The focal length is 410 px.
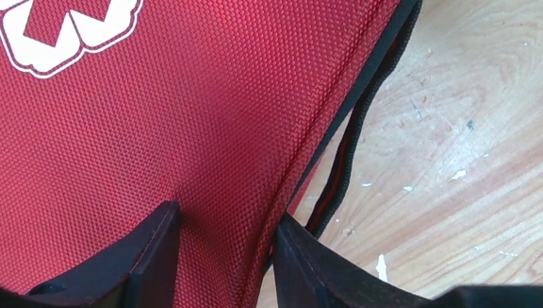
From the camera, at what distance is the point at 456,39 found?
21.5cm

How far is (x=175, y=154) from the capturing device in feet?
0.455

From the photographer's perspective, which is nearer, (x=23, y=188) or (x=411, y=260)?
(x=23, y=188)

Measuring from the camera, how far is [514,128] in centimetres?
21.7

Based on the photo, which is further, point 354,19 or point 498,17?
point 498,17

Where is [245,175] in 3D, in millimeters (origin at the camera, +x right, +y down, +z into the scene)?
(-9, 7, 131)

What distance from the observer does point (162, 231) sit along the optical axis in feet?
0.369

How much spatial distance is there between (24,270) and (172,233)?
0.071 metres

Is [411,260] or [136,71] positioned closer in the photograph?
[136,71]

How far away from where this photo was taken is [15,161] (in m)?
0.142

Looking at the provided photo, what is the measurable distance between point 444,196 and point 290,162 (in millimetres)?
127

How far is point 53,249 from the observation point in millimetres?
143

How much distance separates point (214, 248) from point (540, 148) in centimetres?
17.7

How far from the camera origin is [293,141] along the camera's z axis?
12.8 cm

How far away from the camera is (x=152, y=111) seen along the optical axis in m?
0.139

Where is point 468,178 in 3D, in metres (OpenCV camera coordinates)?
(0.101, 0.013, 0.221)

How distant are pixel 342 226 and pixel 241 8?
0.452 ft
